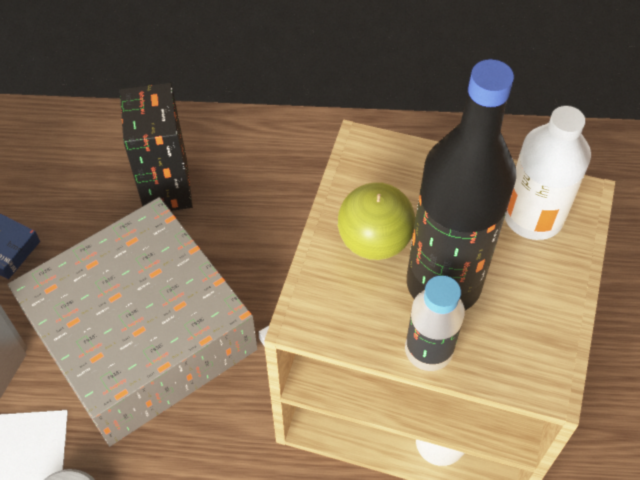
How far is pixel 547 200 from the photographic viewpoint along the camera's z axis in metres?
0.88

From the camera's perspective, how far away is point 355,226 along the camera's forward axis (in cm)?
87.8

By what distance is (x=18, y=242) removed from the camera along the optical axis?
1.24 metres

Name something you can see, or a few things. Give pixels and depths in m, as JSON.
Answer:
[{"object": "bottle", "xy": [465, 191], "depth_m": 0.727}]

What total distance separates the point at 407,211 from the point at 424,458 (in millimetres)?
363

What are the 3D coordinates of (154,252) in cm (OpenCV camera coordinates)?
(-20.8, 1.6, 115.2)

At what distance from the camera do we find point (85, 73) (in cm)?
252.3

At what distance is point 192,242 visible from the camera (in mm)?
1160

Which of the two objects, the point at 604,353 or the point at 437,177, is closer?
the point at 437,177

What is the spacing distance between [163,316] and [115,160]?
13.43 inches

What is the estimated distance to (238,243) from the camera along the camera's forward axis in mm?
1273

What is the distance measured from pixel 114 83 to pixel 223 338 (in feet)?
5.15

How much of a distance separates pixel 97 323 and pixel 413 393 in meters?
0.39

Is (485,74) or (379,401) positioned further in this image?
(379,401)

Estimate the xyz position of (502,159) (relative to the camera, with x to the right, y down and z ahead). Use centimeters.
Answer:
(14.3, -6.3, 72.0)

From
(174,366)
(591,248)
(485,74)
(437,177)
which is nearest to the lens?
(485,74)

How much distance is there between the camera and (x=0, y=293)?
123.2 cm

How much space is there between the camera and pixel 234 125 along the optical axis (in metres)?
1.38
